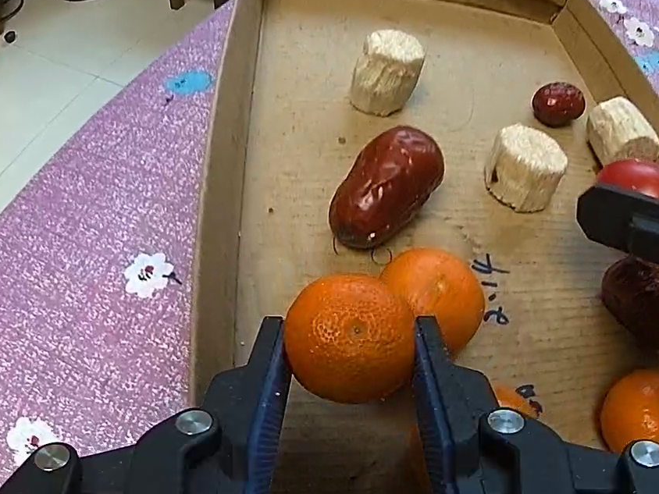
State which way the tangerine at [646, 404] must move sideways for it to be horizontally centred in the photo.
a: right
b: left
b

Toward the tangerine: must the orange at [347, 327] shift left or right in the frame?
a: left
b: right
b

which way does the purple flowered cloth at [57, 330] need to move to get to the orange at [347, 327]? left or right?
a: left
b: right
b

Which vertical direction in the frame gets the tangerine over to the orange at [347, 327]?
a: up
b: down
a

